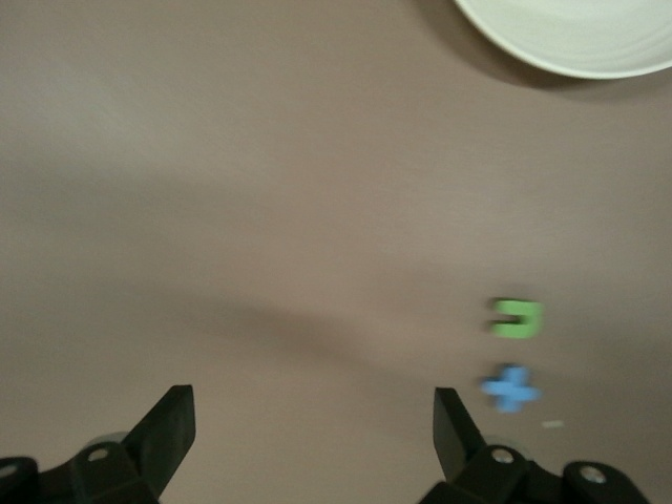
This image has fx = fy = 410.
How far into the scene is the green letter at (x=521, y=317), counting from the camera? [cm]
I'd say 24.9 centimetres.
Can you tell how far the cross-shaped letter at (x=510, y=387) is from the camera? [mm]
Depth: 248 millimetres.
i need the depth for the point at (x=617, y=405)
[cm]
It's roughly 25.6 centimetres from the lens.
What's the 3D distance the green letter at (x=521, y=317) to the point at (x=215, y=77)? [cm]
About 23.1 centimetres apart.
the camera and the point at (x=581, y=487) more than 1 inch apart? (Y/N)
Y
